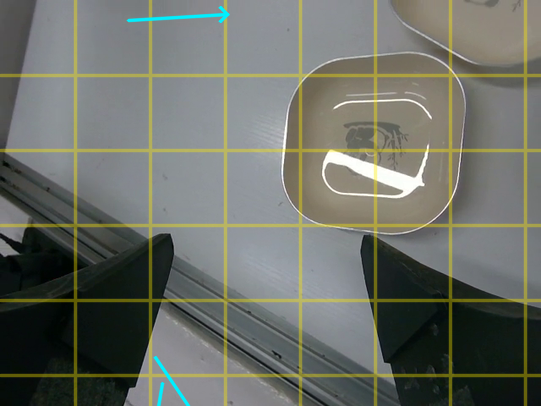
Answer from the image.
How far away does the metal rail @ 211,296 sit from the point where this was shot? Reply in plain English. In camera coordinates, the metal rail @ 211,296 has a depth of 38.0 cm.
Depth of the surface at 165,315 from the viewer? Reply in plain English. The z-distance from the camera to the surface at 165,315 is 40.0 cm.
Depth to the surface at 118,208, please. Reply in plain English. The distance from the camera to the surface at 118,208 is 45.2 cm.
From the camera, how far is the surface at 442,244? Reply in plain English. The picture puts the surface at 442,244 at a depth of 27.1 cm.
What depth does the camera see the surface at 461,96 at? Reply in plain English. From the lens, the surface at 461,96 is about 24.5 cm away.
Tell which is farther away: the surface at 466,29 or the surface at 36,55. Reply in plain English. When the surface at 466,29 and the surface at 36,55 are compared by camera distance, the farther is the surface at 36,55.
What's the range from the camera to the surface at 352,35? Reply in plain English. In this image, the depth of the surface at 352,35 is roughly 31.0 cm.
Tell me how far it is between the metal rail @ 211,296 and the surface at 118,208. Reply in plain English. A straight line from the metal rail @ 211,296 to the surface at 118,208 would be 18.7 cm long.
